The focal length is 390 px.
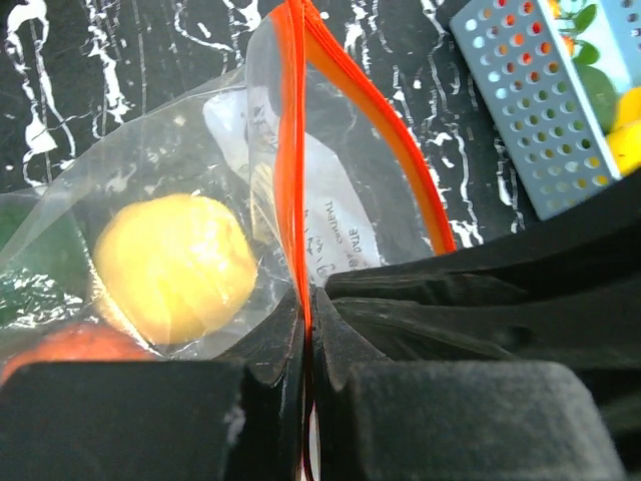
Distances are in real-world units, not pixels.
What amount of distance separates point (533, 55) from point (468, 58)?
0.061 metres

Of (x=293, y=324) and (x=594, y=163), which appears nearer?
(x=293, y=324)

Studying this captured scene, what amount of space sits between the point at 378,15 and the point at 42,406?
13.54 inches

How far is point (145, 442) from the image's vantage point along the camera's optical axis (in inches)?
1.15

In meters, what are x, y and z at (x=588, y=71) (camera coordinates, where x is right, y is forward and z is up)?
(0.220, 0.310, 0.137)

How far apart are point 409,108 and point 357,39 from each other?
6.6cm

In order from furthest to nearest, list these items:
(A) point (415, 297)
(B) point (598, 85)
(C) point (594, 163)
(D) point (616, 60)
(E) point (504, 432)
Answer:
1. (D) point (616, 60)
2. (B) point (598, 85)
3. (C) point (594, 163)
4. (A) point (415, 297)
5. (E) point (504, 432)

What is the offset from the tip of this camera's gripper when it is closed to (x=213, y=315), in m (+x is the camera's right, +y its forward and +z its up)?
(-0.048, 0.048, -0.017)

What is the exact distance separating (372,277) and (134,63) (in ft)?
0.677

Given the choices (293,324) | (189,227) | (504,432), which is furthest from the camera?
(189,227)

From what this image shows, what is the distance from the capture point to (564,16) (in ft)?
1.117

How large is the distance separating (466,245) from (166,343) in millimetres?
245

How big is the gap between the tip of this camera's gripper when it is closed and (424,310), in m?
0.043

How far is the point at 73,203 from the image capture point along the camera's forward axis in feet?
0.713

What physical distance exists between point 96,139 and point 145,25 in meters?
0.081

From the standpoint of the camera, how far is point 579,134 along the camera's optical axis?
0.274 metres

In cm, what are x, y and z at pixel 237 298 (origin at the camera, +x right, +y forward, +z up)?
(-3.8, 19.9, -2.8)

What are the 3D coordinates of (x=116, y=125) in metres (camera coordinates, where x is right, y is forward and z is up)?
(-0.121, 0.239, 0.072)

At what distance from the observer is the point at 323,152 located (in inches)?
11.18

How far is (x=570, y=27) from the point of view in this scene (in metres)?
0.338

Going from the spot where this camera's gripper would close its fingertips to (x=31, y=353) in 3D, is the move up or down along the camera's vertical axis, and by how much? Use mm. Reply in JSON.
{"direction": "down", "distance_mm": 35}

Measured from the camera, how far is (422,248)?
0.313 meters

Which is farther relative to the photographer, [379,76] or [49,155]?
[379,76]

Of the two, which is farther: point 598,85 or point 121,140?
point 598,85

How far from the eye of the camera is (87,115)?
234 millimetres

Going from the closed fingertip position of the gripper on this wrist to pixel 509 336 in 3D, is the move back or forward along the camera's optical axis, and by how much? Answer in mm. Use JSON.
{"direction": "back", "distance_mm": 43}

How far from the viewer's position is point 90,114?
23.5 centimetres
